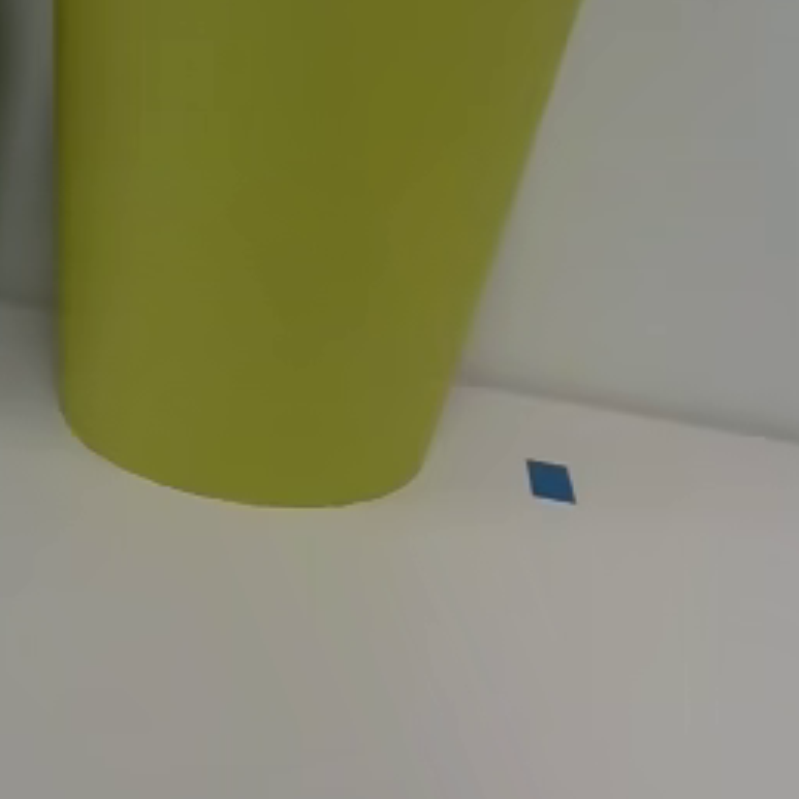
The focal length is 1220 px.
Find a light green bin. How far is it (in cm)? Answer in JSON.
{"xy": [295, 113], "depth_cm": 38.1}
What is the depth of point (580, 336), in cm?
60.4
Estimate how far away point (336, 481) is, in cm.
46.4
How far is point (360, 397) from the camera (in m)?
0.446
